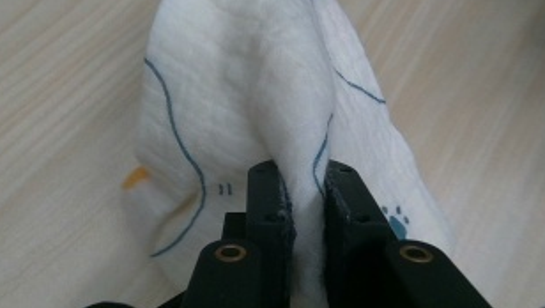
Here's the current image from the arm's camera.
Depth estimate for the point at (30, 177), please.

0.154 meters

If I'm looking through this camera, how far away is the point at (441, 23)?

0.215 meters

I need to know if the point at (257, 174) is closer than 0.07 meters to the camera. Write 1 for yes and 0 for no.

0

Range to the white printed cloth at (262, 89)?

0.101 meters

Roughly how far is the white printed cloth at (262, 89) from the point at (122, 193) in the actual scene?

0.087 meters

Work out how far the point at (122, 193) is from the camera's viewpoint.

0.156 meters

At what distance from the camera does the point at (257, 209) appear?

0.084 meters

